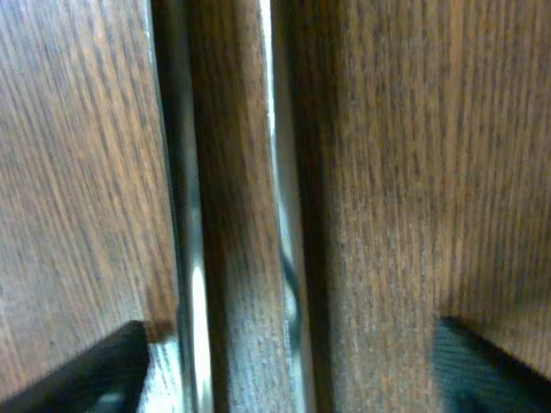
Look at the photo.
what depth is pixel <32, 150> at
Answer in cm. approximately 9.1 cm
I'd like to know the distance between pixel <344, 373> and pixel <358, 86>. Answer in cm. approximately 7.5 cm
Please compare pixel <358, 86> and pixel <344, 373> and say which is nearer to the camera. pixel <358, 86>
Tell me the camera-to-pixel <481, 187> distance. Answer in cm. approximately 8.4 cm
